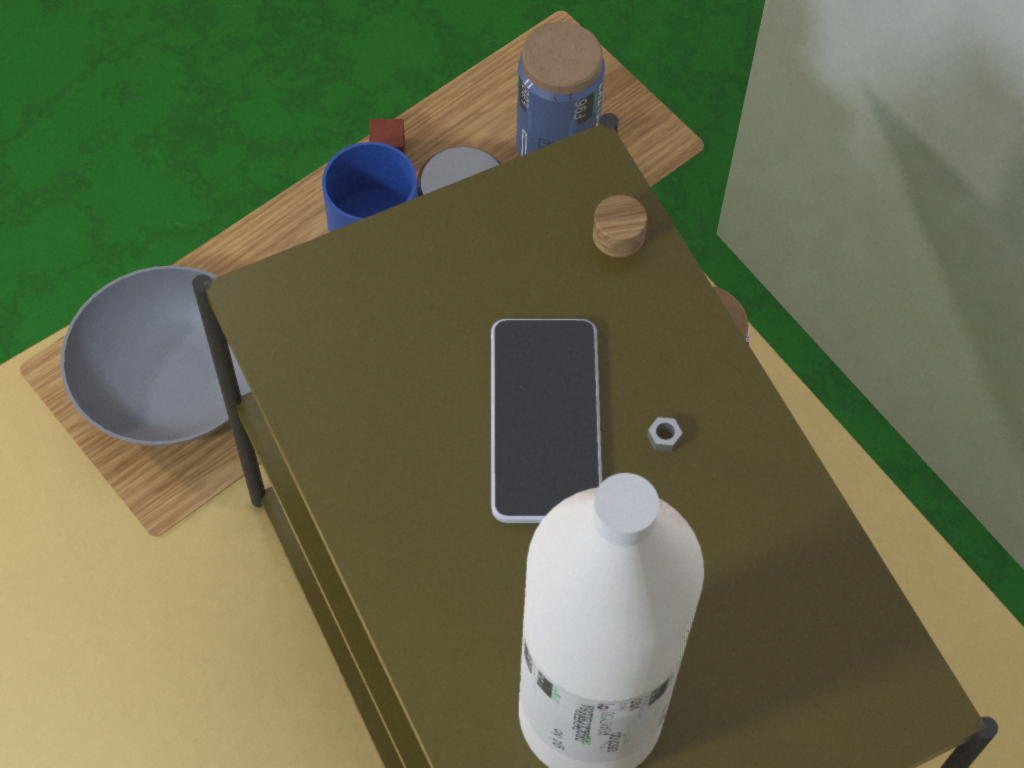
Query: At what distance from the camera does the nut @ <668, 426> appear? Round it.
Result: 121 cm
Query: Could you check if the cylinder @ <619, 226> is closer to the camera than 200 cm?
Result: yes
Query: How do pixel <297, 103> and pixel <593, 53> compare, which is closer to the camera?
Result: pixel <593, 53>
Query: Between the bowl @ <145, 360> and the nut @ <668, 426>, what's the distance? Round it.
Result: 61 cm
Query: quick q: the bottle @ <605, 624> farther from cam than the bowl @ <145, 360>?
Result: no
